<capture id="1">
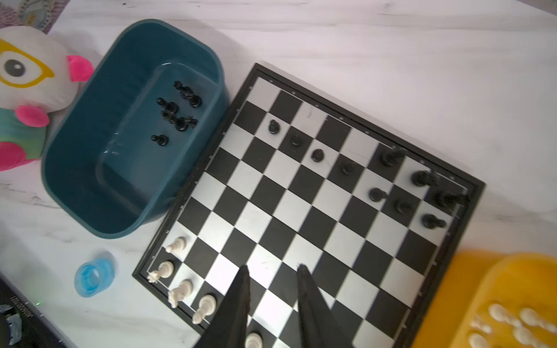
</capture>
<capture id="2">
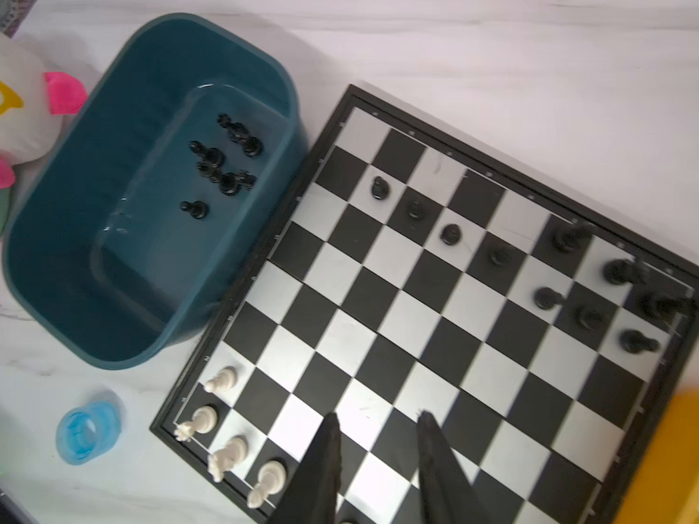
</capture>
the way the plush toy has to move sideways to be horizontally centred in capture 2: right.
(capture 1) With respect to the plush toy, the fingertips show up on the right side of the frame.
